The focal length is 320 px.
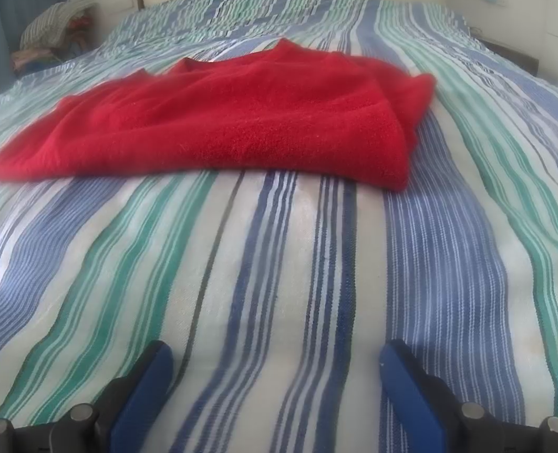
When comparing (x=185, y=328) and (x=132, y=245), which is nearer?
(x=185, y=328)

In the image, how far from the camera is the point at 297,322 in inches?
3.92

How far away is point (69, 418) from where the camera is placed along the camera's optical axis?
0.180ft

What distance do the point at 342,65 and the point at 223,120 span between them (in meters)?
0.16

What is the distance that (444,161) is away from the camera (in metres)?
0.17

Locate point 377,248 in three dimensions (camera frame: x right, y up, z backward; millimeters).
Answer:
(38, -8, -122)

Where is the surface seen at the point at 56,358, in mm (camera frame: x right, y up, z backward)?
(-81, -45, -90)

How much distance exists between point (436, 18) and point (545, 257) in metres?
1.31

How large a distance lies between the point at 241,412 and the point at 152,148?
15.9cm

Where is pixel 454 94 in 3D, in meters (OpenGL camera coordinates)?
(0.161, 0.126, -0.252)

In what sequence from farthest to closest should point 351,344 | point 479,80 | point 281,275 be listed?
point 479,80, point 281,275, point 351,344

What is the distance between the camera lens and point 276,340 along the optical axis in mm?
95

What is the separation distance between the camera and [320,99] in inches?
8.87

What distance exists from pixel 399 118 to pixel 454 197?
0.08m

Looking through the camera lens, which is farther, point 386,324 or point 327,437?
point 386,324

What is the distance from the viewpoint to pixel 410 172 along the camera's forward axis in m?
0.17

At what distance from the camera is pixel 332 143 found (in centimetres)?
16.3

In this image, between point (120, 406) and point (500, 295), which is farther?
point (500, 295)

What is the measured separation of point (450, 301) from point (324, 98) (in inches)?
6.92

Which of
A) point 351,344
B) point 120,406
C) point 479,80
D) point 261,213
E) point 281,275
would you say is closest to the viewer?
point 120,406

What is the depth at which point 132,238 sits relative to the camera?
138 millimetres

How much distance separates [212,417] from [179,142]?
154 mm

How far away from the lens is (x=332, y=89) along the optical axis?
23.5cm
